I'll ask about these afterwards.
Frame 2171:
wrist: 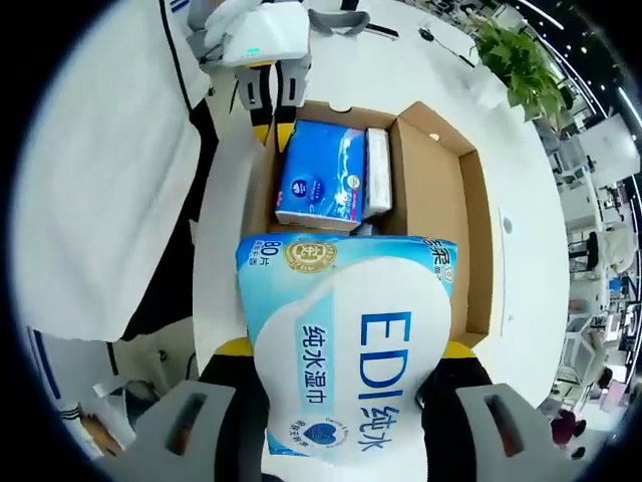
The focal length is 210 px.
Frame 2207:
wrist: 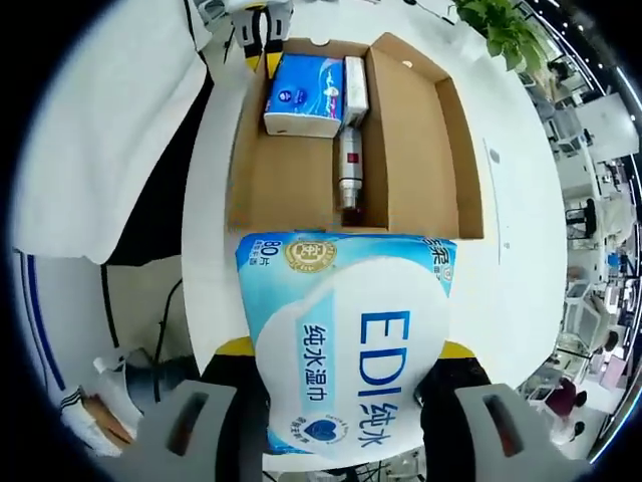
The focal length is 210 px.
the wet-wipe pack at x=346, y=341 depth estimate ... 6.7 cm
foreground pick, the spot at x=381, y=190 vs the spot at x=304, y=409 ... the spot at x=304, y=409
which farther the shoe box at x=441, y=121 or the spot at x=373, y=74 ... the shoe box at x=441, y=121
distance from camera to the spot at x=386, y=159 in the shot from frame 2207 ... 20.1 cm
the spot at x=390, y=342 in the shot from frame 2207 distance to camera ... 6.9 cm
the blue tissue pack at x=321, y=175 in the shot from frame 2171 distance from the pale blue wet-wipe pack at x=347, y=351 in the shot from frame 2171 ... 20.3 cm
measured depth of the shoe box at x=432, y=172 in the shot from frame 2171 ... 25.0 cm
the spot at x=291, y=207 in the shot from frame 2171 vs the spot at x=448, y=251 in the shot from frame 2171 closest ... the spot at x=448, y=251 in the shot from frame 2171
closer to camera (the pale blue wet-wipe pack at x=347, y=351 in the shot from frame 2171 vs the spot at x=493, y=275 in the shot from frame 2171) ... the pale blue wet-wipe pack at x=347, y=351 in the shot from frame 2171
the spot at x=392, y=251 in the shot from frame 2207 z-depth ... 7.3 cm
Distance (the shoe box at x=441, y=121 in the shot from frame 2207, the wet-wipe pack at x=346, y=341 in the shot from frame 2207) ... 35.4 cm
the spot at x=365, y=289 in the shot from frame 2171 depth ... 6.7 cm
